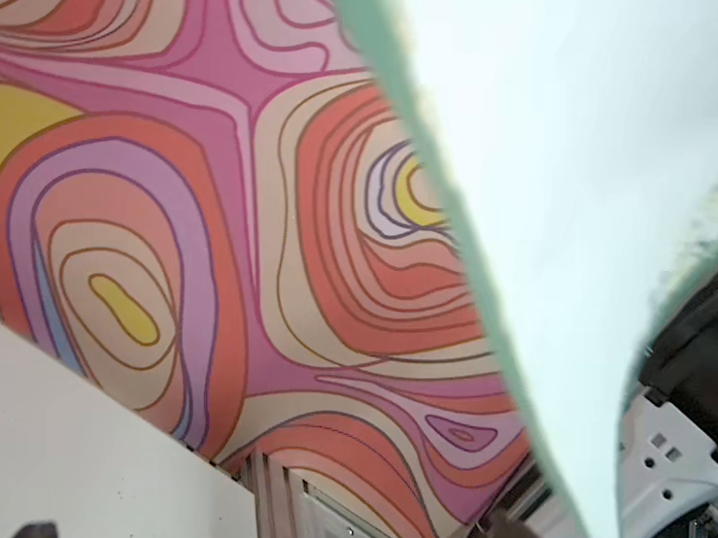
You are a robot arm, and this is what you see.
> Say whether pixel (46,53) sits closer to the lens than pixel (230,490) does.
yes
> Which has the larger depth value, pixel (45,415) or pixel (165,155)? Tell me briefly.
Pixel (165,155).
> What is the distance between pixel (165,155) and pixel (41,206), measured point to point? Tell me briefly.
Roughly 13.2 cm.
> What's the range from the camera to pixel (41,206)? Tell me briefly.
It's roughly 60.2 cm from the lens.
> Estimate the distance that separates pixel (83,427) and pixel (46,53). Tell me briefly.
Looks like 31.7 cm.
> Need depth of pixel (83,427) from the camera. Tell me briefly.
55.3 cm from the camera.
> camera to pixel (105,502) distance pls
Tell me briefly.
Estimated at 51.1 cm.
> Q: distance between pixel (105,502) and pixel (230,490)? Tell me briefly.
Somewhere around 16.3 cm.
